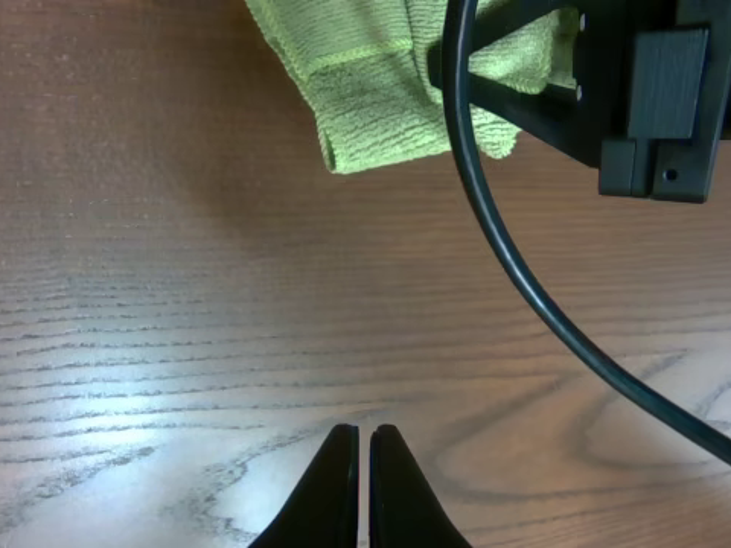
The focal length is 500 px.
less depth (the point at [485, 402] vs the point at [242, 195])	point at [242, 195]
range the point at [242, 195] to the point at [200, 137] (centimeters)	3
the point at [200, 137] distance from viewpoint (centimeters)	20
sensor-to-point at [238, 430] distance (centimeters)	22
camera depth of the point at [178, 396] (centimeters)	21
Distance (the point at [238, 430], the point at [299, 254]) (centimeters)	8
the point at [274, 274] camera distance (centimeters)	22
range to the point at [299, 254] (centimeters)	22
